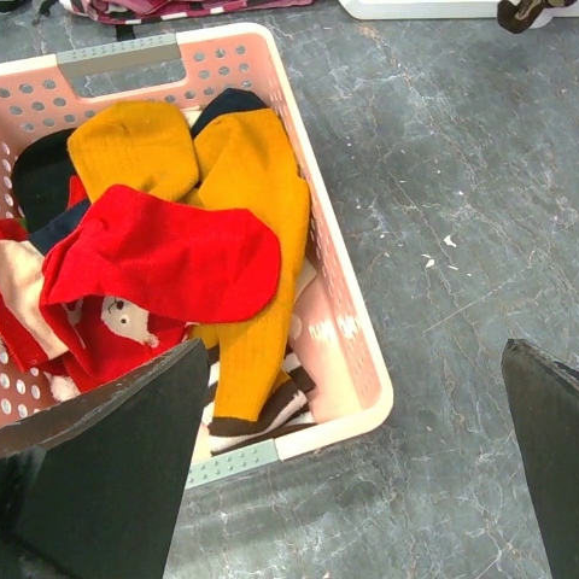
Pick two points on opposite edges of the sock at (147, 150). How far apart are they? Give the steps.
Real span ≈ 8.8 cm
Edge pixels: (69, 151), (192, 150)
Span in pixels = √((192 − 69)² + (151 − 150)²) = 123 px
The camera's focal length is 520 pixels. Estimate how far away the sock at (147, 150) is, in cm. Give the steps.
Distance from the camera = focal length × real span ÷ span in pixels = 520 × 8.8 ÷ 123 = 37.2 cm
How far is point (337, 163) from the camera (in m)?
0.428
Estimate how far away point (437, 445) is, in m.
0.344
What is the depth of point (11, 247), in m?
0.312
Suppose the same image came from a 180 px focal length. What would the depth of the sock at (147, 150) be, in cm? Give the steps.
Distance from the camera = focal length × real span ÷ span in pixels = 180 × 8.8 ÷ 123 = 12.9 cm
